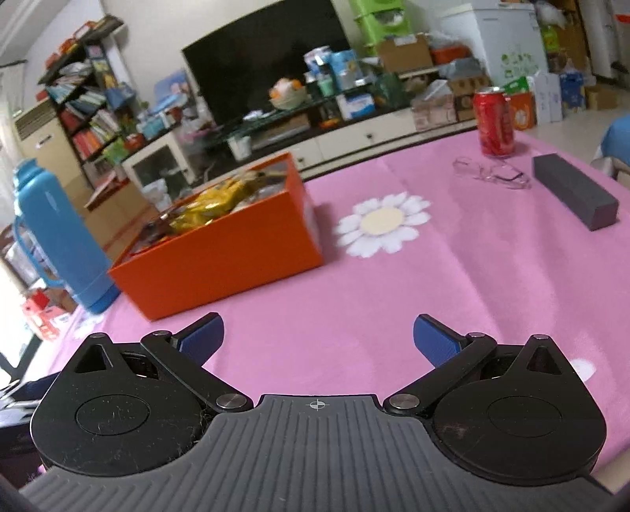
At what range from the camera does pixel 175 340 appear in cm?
8.9

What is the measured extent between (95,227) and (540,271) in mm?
1765

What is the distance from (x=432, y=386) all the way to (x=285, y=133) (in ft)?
5.610

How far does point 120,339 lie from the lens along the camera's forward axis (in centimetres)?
37.5

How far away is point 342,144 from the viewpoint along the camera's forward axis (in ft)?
5.132

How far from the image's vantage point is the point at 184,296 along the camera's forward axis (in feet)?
1.175

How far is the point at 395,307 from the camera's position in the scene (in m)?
0.259

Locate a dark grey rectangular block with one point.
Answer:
(575, 193)

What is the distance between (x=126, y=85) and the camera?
66.07 inches

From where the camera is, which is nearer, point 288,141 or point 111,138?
point 288,141

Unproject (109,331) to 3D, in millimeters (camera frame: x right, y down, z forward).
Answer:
(-382, 151, 413)

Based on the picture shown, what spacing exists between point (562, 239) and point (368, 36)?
6.292ft

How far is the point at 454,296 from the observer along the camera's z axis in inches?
9.52

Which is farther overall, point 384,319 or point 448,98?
point 448,98

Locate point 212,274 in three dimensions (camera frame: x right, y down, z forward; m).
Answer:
(-0.132, 0.033, 0.342)

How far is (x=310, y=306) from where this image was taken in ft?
0.991

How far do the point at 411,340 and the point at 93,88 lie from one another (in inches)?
102.08

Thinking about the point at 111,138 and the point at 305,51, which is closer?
the point at 305,51
